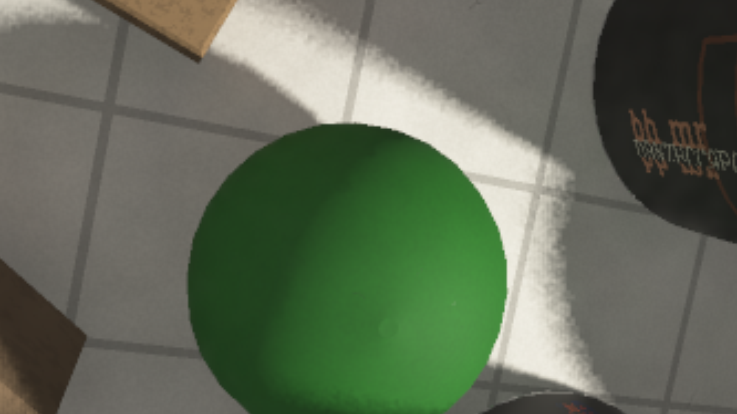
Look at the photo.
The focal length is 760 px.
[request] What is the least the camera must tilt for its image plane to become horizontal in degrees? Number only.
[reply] 16
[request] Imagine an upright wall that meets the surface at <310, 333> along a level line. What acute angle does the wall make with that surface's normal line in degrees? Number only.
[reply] 23
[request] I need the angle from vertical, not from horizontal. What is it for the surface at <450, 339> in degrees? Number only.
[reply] 67
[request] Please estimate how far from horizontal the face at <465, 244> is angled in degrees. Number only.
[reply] 38
